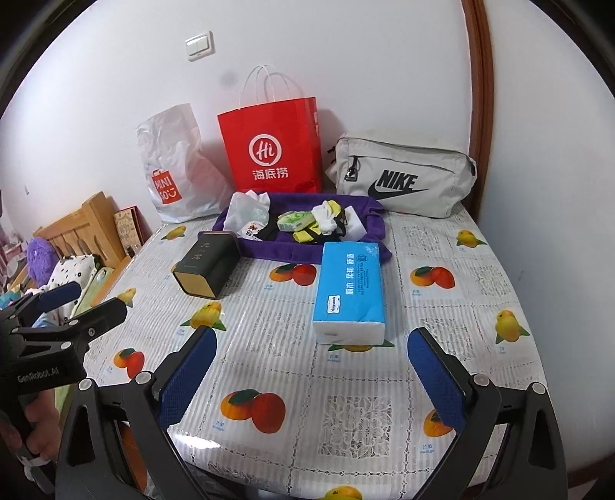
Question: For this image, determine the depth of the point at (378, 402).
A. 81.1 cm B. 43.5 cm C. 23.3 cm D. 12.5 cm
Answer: C. 23.3 cm

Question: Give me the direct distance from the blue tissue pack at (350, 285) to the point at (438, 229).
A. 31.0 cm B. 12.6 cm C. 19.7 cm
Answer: A. 31.0 cm

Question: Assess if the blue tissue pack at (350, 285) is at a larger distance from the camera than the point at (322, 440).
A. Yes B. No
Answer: A. Yes

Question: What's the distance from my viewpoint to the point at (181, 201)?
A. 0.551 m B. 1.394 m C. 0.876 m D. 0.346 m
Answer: A. 0.551 m

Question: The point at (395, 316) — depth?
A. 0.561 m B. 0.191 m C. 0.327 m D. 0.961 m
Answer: C. 0.327 m

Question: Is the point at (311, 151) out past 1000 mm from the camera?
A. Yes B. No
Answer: B. No

